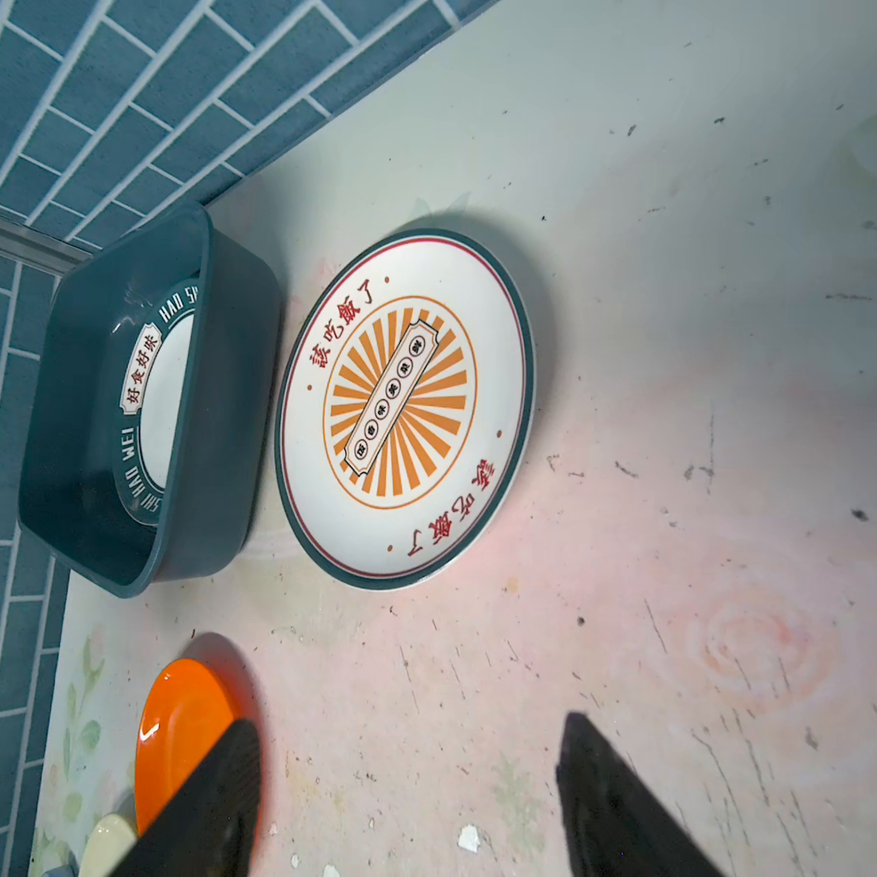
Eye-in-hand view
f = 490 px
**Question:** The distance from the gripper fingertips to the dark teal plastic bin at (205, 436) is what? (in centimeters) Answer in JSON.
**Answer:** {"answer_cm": 25.3}

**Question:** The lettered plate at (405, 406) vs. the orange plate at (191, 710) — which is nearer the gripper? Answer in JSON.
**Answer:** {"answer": "lettered plate"}

